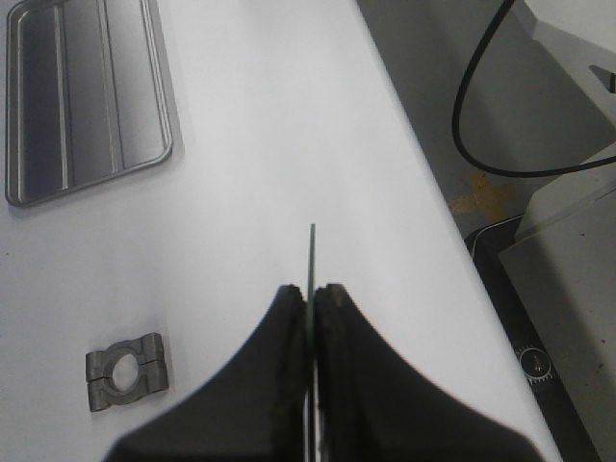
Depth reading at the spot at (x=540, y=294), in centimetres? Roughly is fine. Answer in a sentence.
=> The spot at (x=540, y=294) lies at roughly 75 centimetres from the camera.
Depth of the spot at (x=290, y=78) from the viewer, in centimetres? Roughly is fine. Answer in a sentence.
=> The spot at (x=290, y=78) is at a depth of 40 centimetres.
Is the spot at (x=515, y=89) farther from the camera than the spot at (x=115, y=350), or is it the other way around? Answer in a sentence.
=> Measured from the camera, the farther of the spot at (x=515, y=89) and the spot at (x=115, y=350) is the spot at (x=515, y=89).
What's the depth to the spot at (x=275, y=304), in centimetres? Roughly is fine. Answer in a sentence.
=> The spot at (x=275, y=304) lies at roughly 11 centimetres from the camera.
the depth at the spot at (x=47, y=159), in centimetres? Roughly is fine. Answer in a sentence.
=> The spot at (x=47, y=159) has a depth from the camera of 41 centimetres.
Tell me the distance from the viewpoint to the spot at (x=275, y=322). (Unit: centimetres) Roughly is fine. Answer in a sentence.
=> The depth of the spot at (x=275, y=322) is 10 centimetres.
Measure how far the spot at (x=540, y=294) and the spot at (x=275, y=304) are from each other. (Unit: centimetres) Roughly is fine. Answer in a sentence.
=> In the real scene, the spot at (x=540, y=294) and the spot at (x=275, y=304) are separated by 75 centimetres, point to point.
